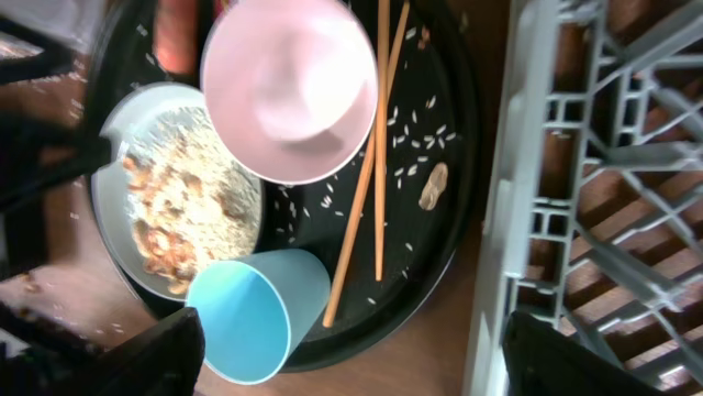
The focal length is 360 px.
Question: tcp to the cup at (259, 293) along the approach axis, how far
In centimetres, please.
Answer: 14 centimetres

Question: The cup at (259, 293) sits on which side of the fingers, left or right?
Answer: Left

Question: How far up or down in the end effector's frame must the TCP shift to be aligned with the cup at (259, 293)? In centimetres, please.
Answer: Down 11 centimetres

